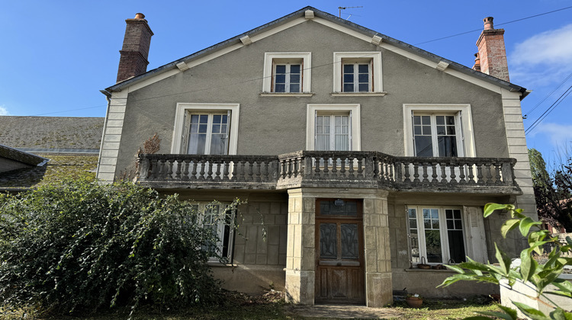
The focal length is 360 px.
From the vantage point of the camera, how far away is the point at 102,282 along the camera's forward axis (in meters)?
7.70

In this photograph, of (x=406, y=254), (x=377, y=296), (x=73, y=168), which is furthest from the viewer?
(x=73, y=168)

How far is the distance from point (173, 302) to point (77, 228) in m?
2.73

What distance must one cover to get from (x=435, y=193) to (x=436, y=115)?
286cm

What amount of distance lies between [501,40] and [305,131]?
7.32 meters

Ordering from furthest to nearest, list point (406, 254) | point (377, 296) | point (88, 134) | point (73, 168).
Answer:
1. point (88, 134)
2. point (73, 168)
3. point (406, 254)
4. point (377, 296)

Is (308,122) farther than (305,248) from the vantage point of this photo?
Yes

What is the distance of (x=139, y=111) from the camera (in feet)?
39.2

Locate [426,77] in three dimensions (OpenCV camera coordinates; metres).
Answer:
(4.60, -2.70, 11.70)

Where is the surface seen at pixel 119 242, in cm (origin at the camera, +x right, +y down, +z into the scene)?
(-368, 183, 790)

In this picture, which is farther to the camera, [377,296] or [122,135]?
[122,135]

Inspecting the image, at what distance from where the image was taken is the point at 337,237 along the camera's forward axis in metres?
9.43

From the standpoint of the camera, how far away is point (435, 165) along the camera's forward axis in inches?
400

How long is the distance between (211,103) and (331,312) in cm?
746

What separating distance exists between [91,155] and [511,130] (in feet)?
55.1

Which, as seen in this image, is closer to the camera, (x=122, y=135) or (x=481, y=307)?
(x=481, y=307)

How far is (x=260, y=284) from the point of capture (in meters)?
10.2

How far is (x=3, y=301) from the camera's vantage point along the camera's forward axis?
7.32 metres

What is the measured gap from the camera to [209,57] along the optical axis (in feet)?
40.7

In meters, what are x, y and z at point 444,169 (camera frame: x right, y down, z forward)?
(4.46, 0.27, 10.08)

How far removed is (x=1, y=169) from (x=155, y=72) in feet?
24.7

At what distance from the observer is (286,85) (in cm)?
1218

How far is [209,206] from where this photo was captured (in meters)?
9.02
